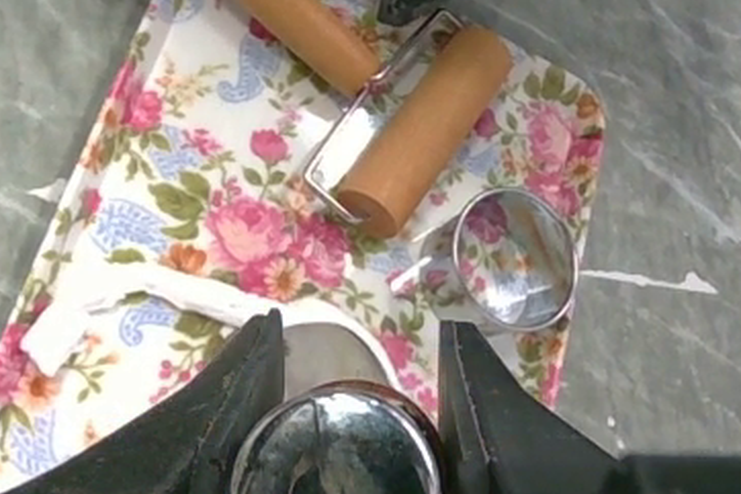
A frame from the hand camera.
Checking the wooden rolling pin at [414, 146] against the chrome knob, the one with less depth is the chrome knob.
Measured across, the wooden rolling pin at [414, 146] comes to 30 millimetres.
